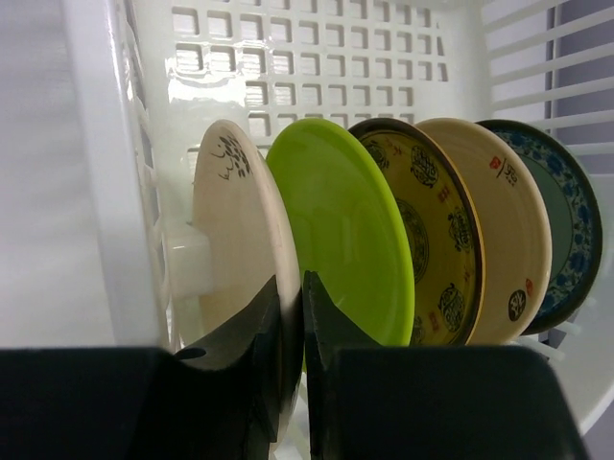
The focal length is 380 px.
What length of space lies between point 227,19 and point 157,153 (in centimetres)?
9.9

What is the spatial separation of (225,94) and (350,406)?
0.817ft

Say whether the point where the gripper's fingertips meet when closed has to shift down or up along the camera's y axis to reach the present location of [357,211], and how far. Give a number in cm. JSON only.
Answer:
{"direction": "up", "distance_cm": 2.9}

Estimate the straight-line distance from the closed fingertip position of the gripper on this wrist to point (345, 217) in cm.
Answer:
4.4

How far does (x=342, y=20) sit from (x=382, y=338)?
23.5 centimetres

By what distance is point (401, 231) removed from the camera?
150 mm

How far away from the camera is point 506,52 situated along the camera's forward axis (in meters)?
0.303

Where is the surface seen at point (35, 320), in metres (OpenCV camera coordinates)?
(-0.159, 0.051, 0.219)

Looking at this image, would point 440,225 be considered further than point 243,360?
Yes

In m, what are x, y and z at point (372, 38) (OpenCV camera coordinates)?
(0.049, -0.150, 0.292)

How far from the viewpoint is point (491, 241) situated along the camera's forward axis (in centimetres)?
20.5

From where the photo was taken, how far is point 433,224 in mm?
191

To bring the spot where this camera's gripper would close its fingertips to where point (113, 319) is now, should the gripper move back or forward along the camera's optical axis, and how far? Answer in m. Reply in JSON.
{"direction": "back", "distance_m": 0.053}

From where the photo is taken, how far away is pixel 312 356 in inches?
2.87

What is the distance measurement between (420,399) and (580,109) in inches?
19.90

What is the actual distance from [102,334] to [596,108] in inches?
20.06

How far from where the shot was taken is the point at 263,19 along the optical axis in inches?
10.03

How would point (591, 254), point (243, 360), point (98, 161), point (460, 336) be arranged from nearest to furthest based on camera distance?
point (243, 360) → point (98, 161) → point (460, 336) → point (591, 254)

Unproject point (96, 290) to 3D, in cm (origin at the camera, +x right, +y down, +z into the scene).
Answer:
(-13.0, 3.6, 23.1)

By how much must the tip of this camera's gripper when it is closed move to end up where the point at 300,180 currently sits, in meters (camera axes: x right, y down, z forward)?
(0.001, -0.047, 0.055)

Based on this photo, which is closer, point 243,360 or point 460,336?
point 243,360

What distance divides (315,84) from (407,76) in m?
0.088

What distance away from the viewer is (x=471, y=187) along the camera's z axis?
214mm

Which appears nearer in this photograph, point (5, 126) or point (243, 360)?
point (243, 360)

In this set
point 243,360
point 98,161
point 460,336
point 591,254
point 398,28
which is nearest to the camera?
point 243,360

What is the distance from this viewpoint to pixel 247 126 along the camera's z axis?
25.7 cm

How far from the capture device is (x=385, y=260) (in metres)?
0.156
